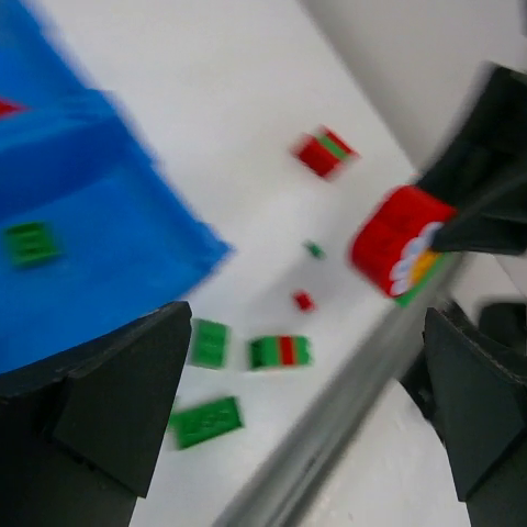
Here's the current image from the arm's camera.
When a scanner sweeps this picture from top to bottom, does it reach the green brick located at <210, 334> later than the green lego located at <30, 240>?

yes

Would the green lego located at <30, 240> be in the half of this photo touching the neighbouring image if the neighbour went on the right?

no

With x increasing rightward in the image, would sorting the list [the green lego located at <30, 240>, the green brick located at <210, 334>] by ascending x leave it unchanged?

yes

